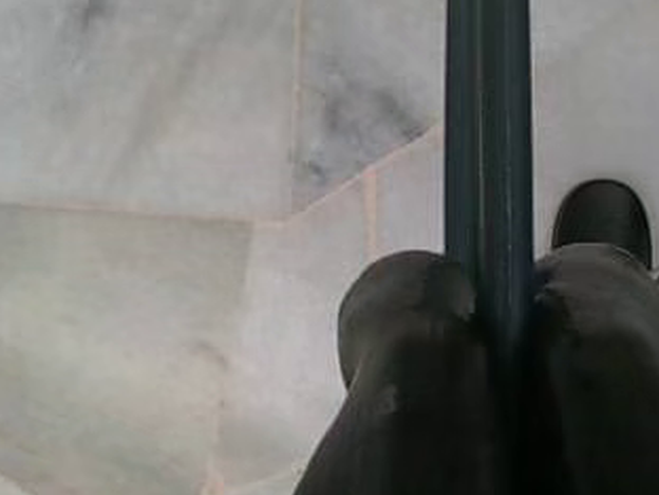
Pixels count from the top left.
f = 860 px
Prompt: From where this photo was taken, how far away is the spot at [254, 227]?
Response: 672 millimeters

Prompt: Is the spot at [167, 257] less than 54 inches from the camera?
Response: yes

